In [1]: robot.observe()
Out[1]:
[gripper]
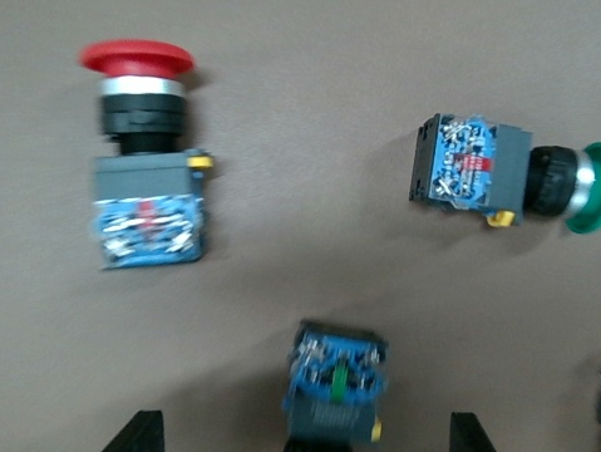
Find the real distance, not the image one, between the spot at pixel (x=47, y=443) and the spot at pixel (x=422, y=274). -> Roughly 17.5 centimetres in a straight line.
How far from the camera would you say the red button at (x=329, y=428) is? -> Somewhere near 18.6 centimetres.
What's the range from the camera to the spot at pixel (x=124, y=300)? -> It's 20.7 centimetres away.
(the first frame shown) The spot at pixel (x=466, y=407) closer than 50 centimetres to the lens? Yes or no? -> yes
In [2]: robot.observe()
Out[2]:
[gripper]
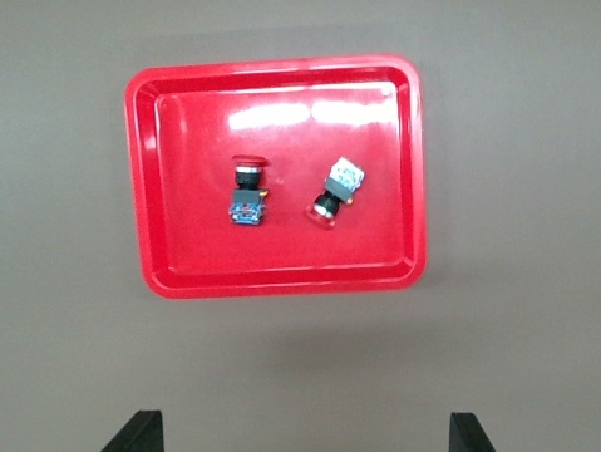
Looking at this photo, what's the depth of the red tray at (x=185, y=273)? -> 61.5 centimetres, roughly.
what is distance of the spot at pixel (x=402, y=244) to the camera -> 58.3 centimetres.
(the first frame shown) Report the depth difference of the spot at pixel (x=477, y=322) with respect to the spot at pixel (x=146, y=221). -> By about 3.6 centimetres.
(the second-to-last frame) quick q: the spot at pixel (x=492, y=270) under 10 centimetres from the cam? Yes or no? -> no
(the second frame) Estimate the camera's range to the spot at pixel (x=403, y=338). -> Around 59.9 centimetres.
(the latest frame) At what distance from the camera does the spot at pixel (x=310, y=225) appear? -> Roughly 59.2 centimetres.
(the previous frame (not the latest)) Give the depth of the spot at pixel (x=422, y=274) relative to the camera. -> Close to 21.7 centimetres.
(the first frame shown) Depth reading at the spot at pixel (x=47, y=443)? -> Roughly 20.7 centimetres.
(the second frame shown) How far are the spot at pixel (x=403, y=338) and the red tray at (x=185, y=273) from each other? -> It's about 28.4 centimetres.
